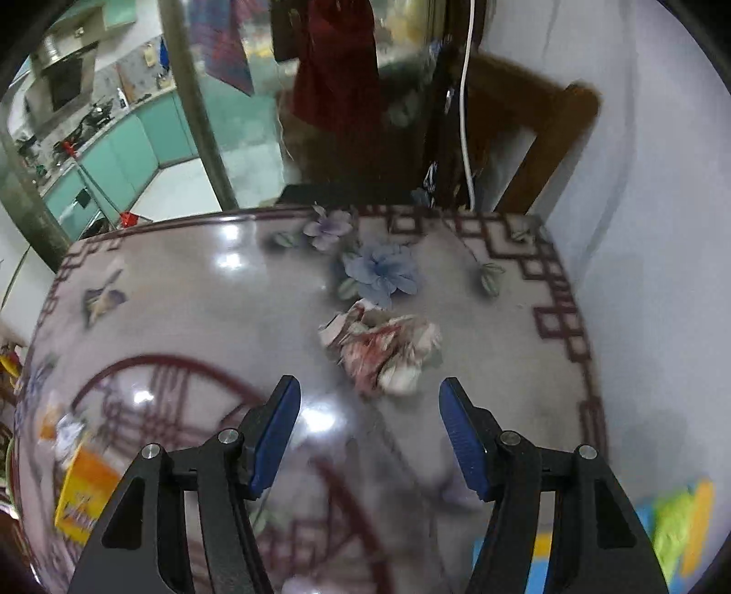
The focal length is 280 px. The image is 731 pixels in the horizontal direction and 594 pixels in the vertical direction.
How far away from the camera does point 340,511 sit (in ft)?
0.584

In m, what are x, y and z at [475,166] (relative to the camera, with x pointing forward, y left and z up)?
(0.413, -0.190, 0.245)

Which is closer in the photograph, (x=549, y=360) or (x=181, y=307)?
(x=549, y=360)

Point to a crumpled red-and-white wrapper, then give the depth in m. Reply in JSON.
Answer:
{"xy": [389, 347], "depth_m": 0.215}

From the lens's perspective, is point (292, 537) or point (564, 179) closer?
point (292, 537)

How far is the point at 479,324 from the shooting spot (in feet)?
0.848

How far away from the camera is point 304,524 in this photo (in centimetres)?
17.1

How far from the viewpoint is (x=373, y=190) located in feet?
2.582

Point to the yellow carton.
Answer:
[85,494]

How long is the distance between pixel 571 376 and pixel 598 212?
0.174 metres

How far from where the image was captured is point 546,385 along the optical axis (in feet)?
0.733

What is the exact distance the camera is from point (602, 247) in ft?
0.684

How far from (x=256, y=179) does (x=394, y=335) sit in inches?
34.49

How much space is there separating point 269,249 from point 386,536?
31.3 cm

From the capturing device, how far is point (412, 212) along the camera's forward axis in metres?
0.339

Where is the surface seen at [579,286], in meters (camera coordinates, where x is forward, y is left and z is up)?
(0.255, -0.246, 0.026)

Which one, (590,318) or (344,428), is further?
(590,318)

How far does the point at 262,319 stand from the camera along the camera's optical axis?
0.265 m

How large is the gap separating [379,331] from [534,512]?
184mm

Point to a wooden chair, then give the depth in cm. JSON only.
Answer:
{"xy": [538, 143], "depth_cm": 23.7}
